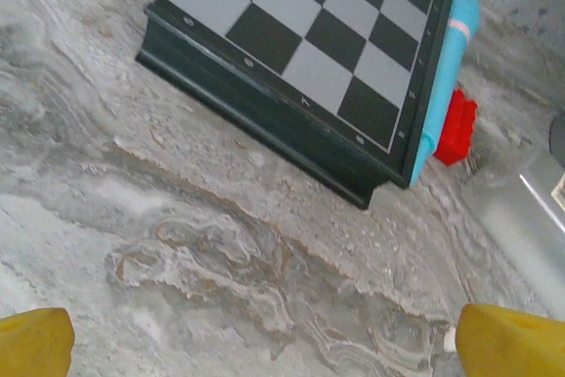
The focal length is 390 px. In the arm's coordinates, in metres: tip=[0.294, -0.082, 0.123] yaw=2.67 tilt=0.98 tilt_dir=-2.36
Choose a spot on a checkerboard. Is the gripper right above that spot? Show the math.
Checkerboard: at (331, 30)
Where the gripper would land: (165, 349)
Error right in the image ≈ 0.079 m
Error up in the image ≈ 0.197 m
Image right, in the arm's axes = (cos(yaw), sin(yaw)) = (cos(2.67), sin(2.67)) = (-0.891, 0.454)
Image up, in the arm's axes = (-sin(yaw), cos(yaw)) = (-0.454, -0.891)
Move = error right · image right + error up · image up = 0.079 · (-0.891, 0.454) + 0.197 · (-0.454, -0.891) = (-0.160, -0.140) m
Target = tip + move = (0.294, -0.082) + (-0.160, -0.140) = (0.134, -0.222) m
Length of the move = √((-0.160)² + (-0.140)²) = 0.213 m
Lined up (within 0.02 m)? 0.213 ≥ 0.02, so no
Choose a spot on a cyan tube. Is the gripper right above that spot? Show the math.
Cyan tube: at (463, 21)
Where the gripper would land: (165, 349)
Error right in the image ≈ 0.225 m
Error up in the image ≈ 0.273 m
Image right, in the arm's axes = (cos(yaw), sin(yaw)) = (cos(2.67), sin(2.67)) = (-0.891, 0.454)
Image up, in the arm's axes = (-sin(yaw), cos(yaw)) = (-0.454, -0.891)
Move = error right · image right + error up · image up = 0.225 · (-0.891, 0.454) + 0.273 · (-0.454, -0.891) = (-0.324, -0.141) m
Target = tip + move = (0.294, -0.082) + (-0.324, -0.141) = (-0.030, -0.223) m
Length of the move = √((-0.324)² + (-0.141)²) = 0.353 m
Lined up (within 0.02 m)? 0.353 ≥ 0.02, so no
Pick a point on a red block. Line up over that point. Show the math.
Red block: at (455, 141)
Where the gripper would land: (165, 349)
Error right in the image ≈ 0.207 m
Error up in the image ≈ 0.156 m
Image right, in the arm's axes = (cos(yaw), sin(yaw)) = (cos(2.67), sin(2.67)) = (-0.891, 0.454)
Image up, in the arm's axes = (-sin(yaw), cos(yaw)) = (-0.454, -0.891)
Move = error right · image right + error up · image up = 0.207 · (-0.891, 0.454) + 0.156 · (-0.454, -0.891) = (-0.255, -0.045) m
Target = tip + move = (0.294, -0.082) + (-0.255, -0.045) = (0.039, -0.127) m
Length of the move = √((-0.255)² + (-0.045)²) = 0.259 m
Lined up already (within 0.02 m)? 0.259 ≥ 0.02, so no
